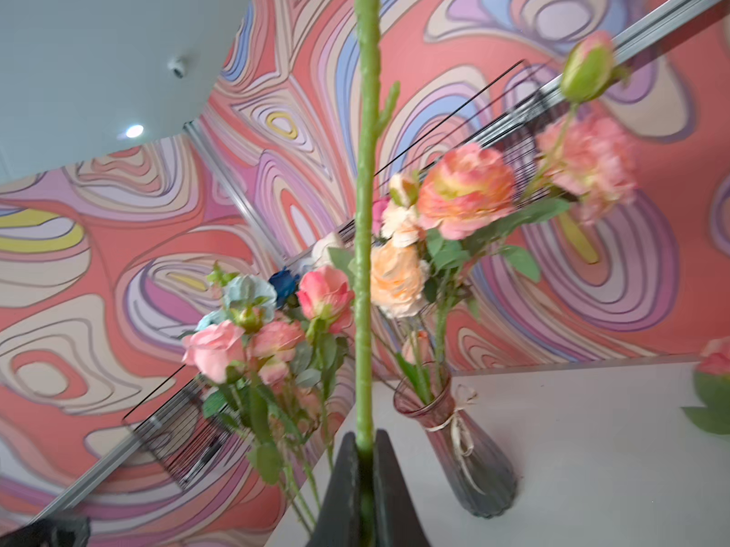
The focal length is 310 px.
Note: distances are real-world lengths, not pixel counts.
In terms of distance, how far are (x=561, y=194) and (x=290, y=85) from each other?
2.184ft

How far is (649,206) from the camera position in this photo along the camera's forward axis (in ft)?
1.499

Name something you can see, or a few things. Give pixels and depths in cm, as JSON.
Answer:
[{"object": "dark pinkish vase", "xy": [467, 464], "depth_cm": 43.9}]

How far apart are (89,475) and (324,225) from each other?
2.326ft

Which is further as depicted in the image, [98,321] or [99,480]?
[98,321]

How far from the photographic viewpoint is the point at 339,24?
1.907 ft

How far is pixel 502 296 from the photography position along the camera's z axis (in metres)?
0.660

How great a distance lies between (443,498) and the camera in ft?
1.772

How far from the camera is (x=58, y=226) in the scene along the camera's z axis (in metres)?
0.672

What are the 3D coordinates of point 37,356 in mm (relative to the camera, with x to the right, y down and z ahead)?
(-657, 156, 604)

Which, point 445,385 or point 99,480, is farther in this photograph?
point 99,480

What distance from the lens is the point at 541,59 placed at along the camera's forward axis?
1.450 feet

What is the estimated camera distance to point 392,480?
2.83 inches

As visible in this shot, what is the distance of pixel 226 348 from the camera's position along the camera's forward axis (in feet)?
0.984

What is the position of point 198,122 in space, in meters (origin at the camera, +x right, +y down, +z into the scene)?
(-0.505, -0.427, 0.919)

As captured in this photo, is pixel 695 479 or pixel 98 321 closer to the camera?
pixel 695 479

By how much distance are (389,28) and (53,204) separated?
2.615 feet

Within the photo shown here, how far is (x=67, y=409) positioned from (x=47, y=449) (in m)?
0.069
